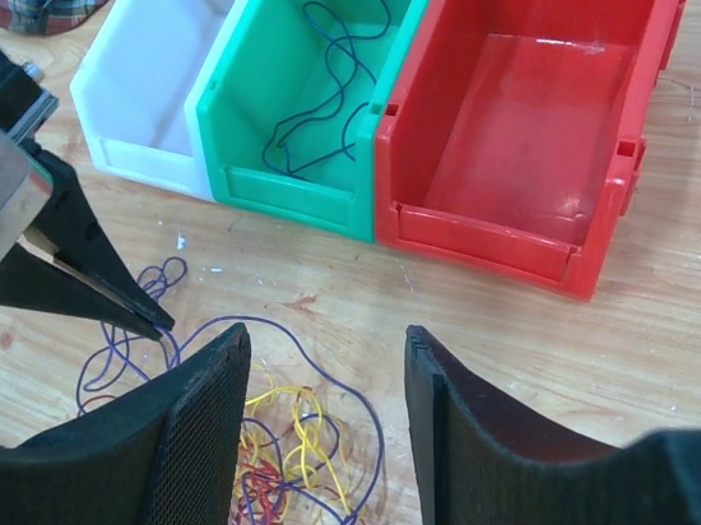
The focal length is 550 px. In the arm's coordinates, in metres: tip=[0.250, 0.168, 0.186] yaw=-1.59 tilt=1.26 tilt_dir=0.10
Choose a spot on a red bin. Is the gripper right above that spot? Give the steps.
Red bin: at (511, 143)
Spot straight below the gripper: (448, 412)
Offset right in the image ~ 0.051 m
Offset up in the image ~ 0.159 m
Image right, in the arm's axes = (cos(yaw), sin(yaw)) = (cos(-1.59), sin(-1.59)) = (-0.019, -1.000)
Image up, in the arm's axes = (-sin(yaw), cos(yaw)) = (1.000, -0.019)
Move = offset right * image right + offset up * image up = 0.051 * (-0.019, -1.000) + 0.159 * (1.000, -0.019) = (0.158, -0.054) m
Goal = tip + move = (0.250, 0.168) + (0.158, -0.054) = (0.408, 0.114) m
Distance to move = sqrt(0.158**2 + (-0.054)**2) = 0.167 m
Lined up (within 0.02 m)? 0.167 >= 0.02, so no
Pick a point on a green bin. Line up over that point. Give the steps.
Green bin: at (289, 162)
Spot straight below the gripper: (448, 412)
Offset right in the image ~ -0.101 m
Offset up in the image ~ 0.176 m
Image right, in the arm's axes = (cos(yaw), sin(yaw)) = (cos(-1.59), sin(-1.59)) = (-0.019, -1.000)
Image up, in the arm's axes = (-sin(yaw), cos(yaw)) = (1.000, -0.019)
Move = offset right * image right + offset up * image up = -0.101 * (-0.019, -1.000) + 0.176 * (1.000, -0.019) = (0.178, 0.098) m
Goal = tip + move = (0.250, 0.168) + (0.178, 0.098) = (0.428, 0.266) m
Distance to move = sqrt(0.178**2 + 0.098**2) = 0.203 m
Already lined up (within 0.02 m)? 0.203 >= 0.02, so no
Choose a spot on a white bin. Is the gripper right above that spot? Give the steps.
White bin: at (147, 66)
Spot straight below the gripper: (448, 412)
Offset right in the image ~ -0.210 m
Offset up in the image ~ 0.263 m
Image right, in the arm's axes = (cos(yaw), sin(yaw)) = (cos(-1.59), sin(-1.59)) = (-0.019, -1.000)
Image up, in the arm's axes = (-sin(yaw), cos(yaw)) = (1.000, -0.019)
Move = offset right * image right + offset up * image up = -0.210 * (-0.019, -1.000) + 0.263 * (1.000, -0.019) = (0.267, 0.205) m
Goal = tip + move = (0.250, 0.168) + (0.267, 0.205) = (0.517, 0.373) m
Distance to move = sqrt(0.267**2 + 0.205**2) = 0.337 m
Lined up (within 0.02 m)? 0.337 >= 0.02, so no
